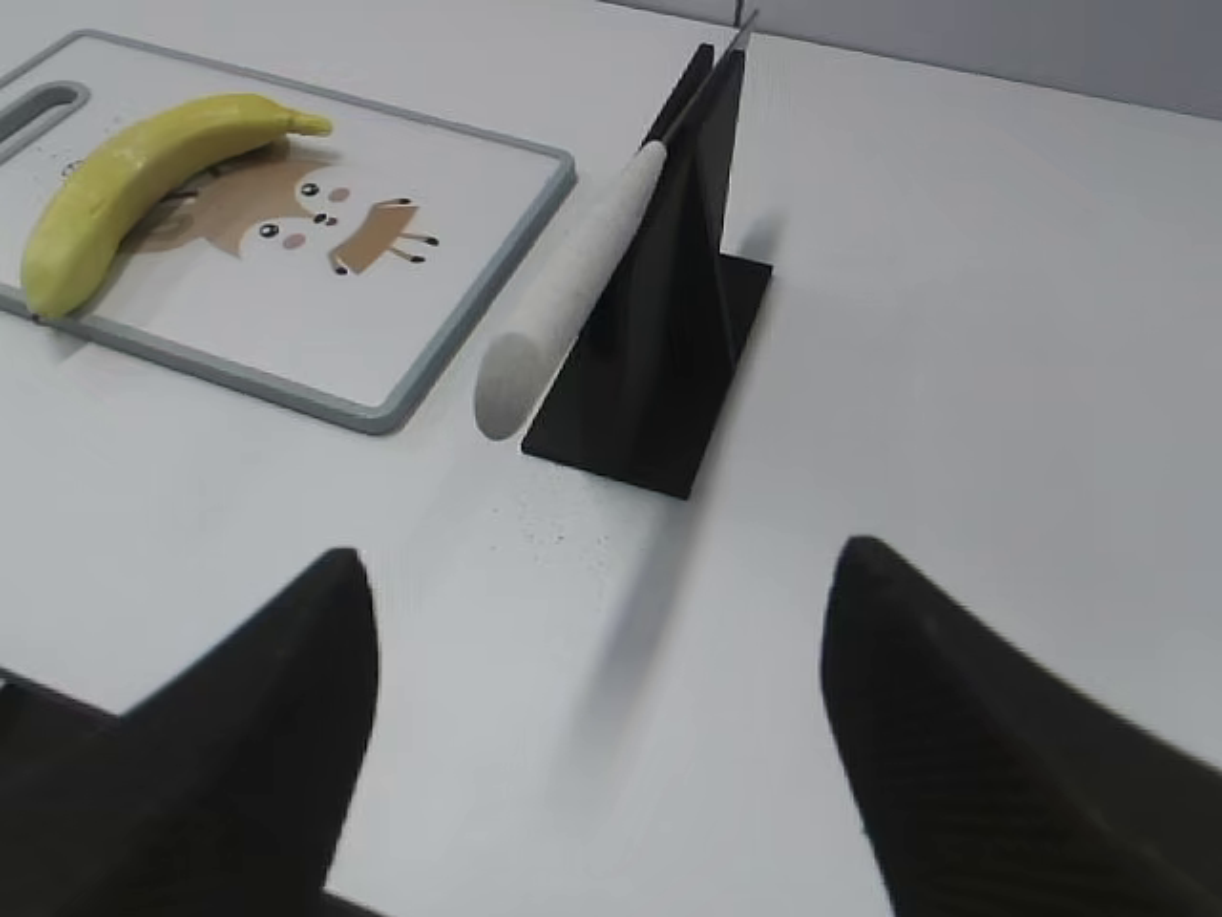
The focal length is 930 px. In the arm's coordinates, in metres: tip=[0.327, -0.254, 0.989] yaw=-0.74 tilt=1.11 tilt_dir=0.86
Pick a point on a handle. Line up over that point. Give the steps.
Handle: at (524, 358)
Where the gripper would land: below the picture
Gap right in the picture ≈ -0.022 m
Gap up in the picture ≈ 0.116 m
Picture right, in the arm's axes = (cos(yaw), sin(yaw)) = (cos(-0.74), sin(-0.74)) = (0.738, -0.674)
Picture up, in the arm's axes = (-sin(yaw), cos(yaw)) = (0.674, 0.738)
Move = gap right * picture right + gap up * picture up = -0.022 * (0.738, -0.674) + 0.116 * (0.674, 0.738) = (0.062, 0.100) m
Goal = tip + move = (0.327, -0.254) + (0.062, 0.100) = (0.389, -0.154) m
Distance to move = sqrt(0.062^2 + 0.100^2) = 0.118 m
Already lined up (within 0.02 m)? 0.118 >= 0.02, so no
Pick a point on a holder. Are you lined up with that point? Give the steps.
Holder: at (631, 411)
Where the gripper would land: below the picture
Gap right in the picture ≈ 0.007 m
Gap up in the picture ≈ 0.194 m
Picture right, in the arm's axes = (cos(yaw), sin(yaw)) = (cos(-0.74), sin(-0.74)) = (0.738, -0.674)
Picture up, in the arm's axes = (-sin(yaw), cos(yaw)) = (0.674, 0.738)
Move = gap right * picture right + gap up * picture up = 0.007 * (0.738, -0.674) + 0.194 * (0.674, 0.738) = (0.136, 0.138) m
Goal = tip + move = (0.327, -0.254) + (0.136, 0.138) = (0.463, -0.116) m
Distance to move = sqrt(0.136^2 + 0.138^2) = 0.194 m
Lined up (within 0.02 m)? 0.194 >= 0.02, so no
